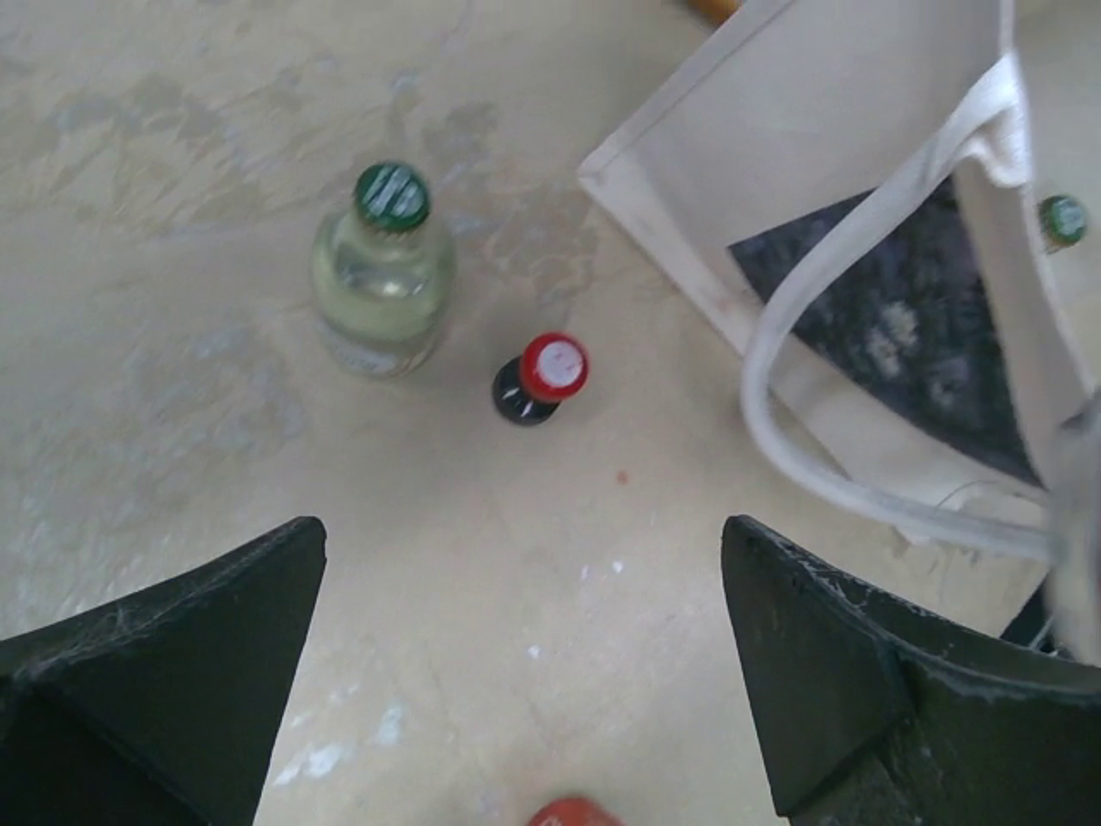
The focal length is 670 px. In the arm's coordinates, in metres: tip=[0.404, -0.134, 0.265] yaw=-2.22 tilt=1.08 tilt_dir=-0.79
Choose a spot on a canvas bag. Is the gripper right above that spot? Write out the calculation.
Canvas bag: at (828, 155)
Spot straight below the gripper: (426, 558)
Offset right in the image ~ 0.157 m
Offset up in the image ~ 0.175 m
Image right, in the arm's axes = (cos(yaw), sin(yaw)) = (cos(-2.22), sin(-2.22)) = (-0.605, -0.797)
Image up, in the arm's axes = (-sin(yaw), cos(yaw)) = (0.797, -0.605)
Move = offset right * image right + offset up * image up = 0.157 * (-0.605, -0.797) + 0.175 * (0.797, -0.605) = (0.044, -0.231) m
Goal = tip + move = (0.404, -0.134) + (0.044, -0.231) = (0.448, -0.365) m
Length of the move = sqrt(0.044**2 + (-0.231)**2) = 0.235 m
Lined up (within 0.02 m)? 0.235 >= 0.02, so no
